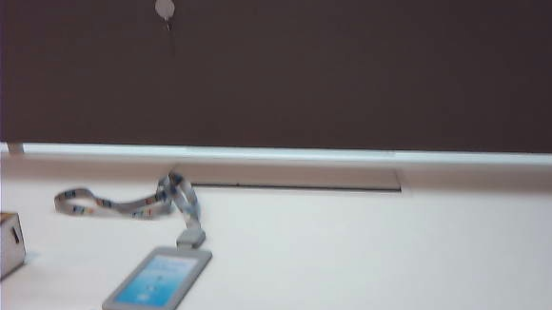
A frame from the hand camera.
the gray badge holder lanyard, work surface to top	1.9cm.
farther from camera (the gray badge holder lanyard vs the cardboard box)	The gray badge holder lanyard.
